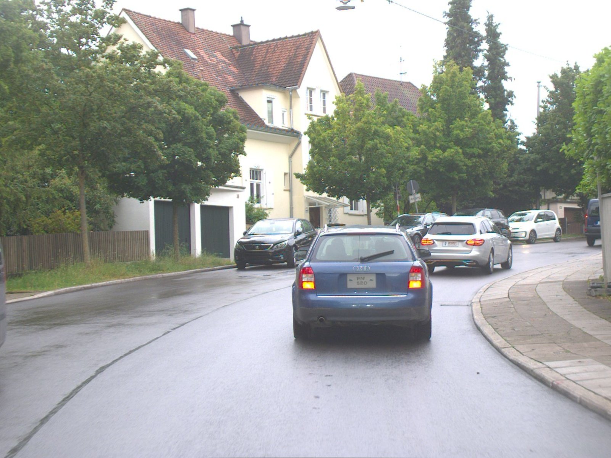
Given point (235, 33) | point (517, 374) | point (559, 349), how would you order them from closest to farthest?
point (517, 374), point (559, 349), point (235, 33)

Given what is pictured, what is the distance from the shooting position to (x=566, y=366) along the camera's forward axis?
13.0 m

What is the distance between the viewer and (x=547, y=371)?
503 inches

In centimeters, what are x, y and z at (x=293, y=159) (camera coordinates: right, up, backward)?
(-53, 302, -5753)

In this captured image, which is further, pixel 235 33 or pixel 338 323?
pixel 235 33

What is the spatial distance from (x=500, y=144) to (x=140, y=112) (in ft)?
88.4

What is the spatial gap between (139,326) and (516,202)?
52.1 m

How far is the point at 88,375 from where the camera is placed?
12887 millimetres

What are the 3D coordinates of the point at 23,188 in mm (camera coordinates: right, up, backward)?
(-8189, 1162, -38039)

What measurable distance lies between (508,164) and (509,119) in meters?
10.4

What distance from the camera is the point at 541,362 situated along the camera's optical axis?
13.5 metres

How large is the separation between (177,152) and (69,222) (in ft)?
17.2

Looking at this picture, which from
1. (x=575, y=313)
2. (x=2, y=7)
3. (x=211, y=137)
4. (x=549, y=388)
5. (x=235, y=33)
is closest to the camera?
(x=549, y=388)

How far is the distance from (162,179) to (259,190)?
729 inches

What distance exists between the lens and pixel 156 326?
18862mm

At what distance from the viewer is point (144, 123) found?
106 feet

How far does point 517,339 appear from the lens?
635 inches

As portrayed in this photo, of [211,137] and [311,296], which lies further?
[211,137]

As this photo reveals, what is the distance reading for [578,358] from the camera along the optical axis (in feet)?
45.9

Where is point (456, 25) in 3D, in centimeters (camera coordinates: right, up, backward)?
(794, 1065, -6879)

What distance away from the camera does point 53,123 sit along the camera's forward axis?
32.2 m

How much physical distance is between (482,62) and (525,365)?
5590cm
